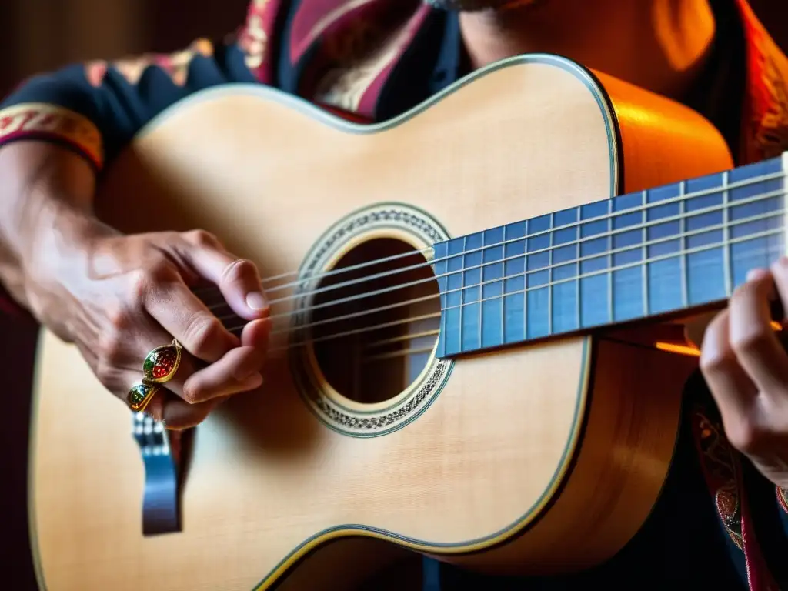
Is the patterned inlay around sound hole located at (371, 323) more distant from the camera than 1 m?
no

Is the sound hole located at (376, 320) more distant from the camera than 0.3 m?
yes

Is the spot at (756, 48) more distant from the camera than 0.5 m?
yes

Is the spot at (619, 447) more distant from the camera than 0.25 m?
yes

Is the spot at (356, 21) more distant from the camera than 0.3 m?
yes

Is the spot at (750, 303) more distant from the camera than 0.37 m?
yes

